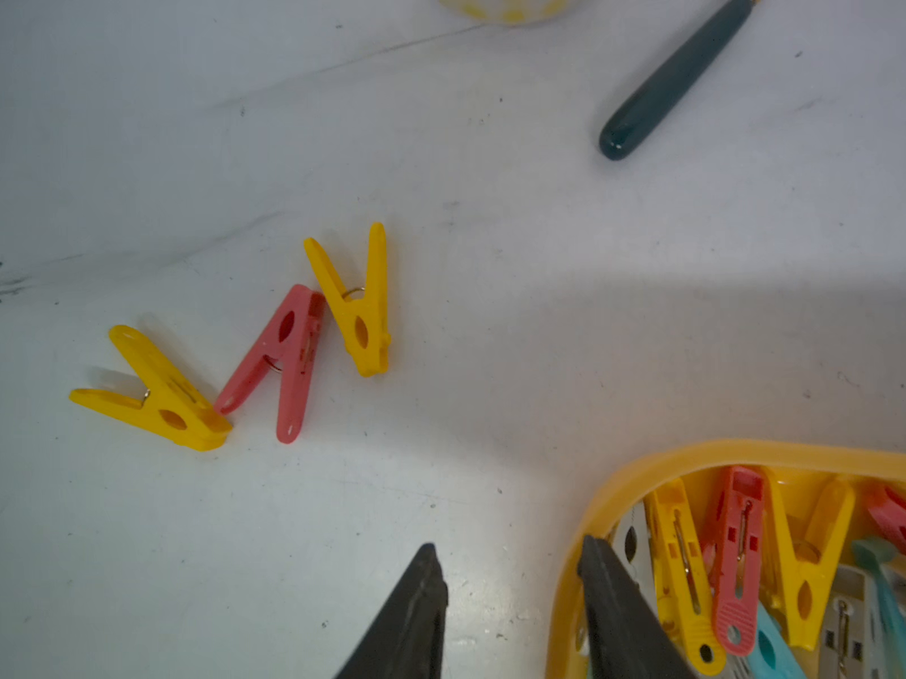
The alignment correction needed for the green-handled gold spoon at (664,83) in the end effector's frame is 6.6 cm right and 10.5 cm up.
